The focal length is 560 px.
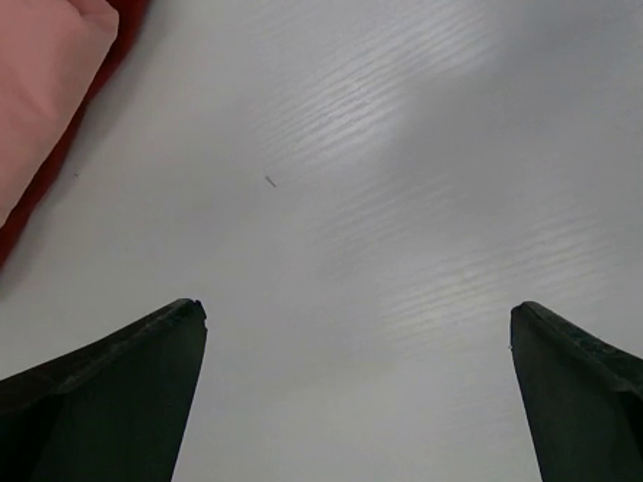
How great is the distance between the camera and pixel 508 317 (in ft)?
0.852

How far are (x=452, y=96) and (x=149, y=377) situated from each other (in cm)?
17.2

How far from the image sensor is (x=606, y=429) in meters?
0.083

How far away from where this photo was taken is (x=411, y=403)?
11.51 inches

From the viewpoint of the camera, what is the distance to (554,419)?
0.352 ft

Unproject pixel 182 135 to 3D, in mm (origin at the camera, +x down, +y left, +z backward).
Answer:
(-51, 66, -278)

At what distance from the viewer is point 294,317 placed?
295 mm

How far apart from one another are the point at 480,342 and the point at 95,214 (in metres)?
0.210

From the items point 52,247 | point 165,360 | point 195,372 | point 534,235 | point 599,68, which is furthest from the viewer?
point 52,247

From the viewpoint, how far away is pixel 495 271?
0.834ft

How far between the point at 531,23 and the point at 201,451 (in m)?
0.296

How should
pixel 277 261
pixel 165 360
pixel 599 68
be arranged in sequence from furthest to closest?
pixel 277 261 > pixel 599 68 > pixel 165 360

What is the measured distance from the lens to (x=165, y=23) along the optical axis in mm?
262

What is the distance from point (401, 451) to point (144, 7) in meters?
0.255

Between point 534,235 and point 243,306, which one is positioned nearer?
point 534,235

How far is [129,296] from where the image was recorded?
32.1 centimetres

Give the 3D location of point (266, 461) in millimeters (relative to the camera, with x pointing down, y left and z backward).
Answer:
(130, 32, -336)

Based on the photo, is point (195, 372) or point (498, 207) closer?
point (195, 372)

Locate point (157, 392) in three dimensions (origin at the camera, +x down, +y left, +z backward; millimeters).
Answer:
(32, 34, -121)

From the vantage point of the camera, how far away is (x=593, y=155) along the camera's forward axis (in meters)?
0.224

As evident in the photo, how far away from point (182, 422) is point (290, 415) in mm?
189

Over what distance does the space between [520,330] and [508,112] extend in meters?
0.125

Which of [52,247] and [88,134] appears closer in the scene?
[88,134]
